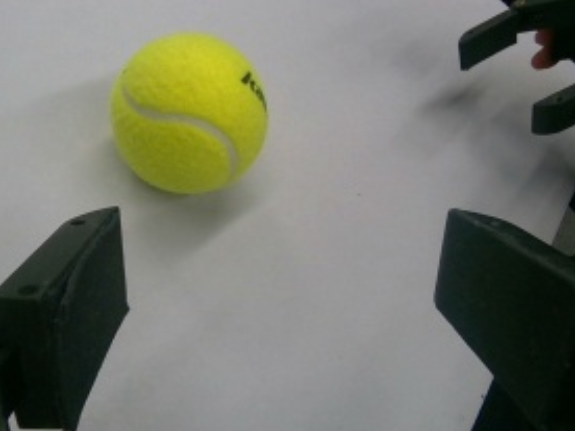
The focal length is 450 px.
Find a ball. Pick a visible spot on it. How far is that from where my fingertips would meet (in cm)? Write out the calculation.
Where the fingertips would meet: pixel (275, 239), depth ≈ 11.2 cm
Ball: pixel (188, 100), depth ≈ 16.2 cm
Forward = object depth − fingertip depth = 16.2 − 11.2 = 5.0 cm
Right of the fingertips ≈ -2.7 cm
Down from the fingertips ≈ -4.9 cm
Total distance = √(forward² + right² + down²) = √(5.0² + (-2.7)² + (-4.9)²) = 7.5 cm
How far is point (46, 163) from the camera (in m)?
0.198
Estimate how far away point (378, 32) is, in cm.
35.0
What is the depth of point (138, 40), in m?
0.253
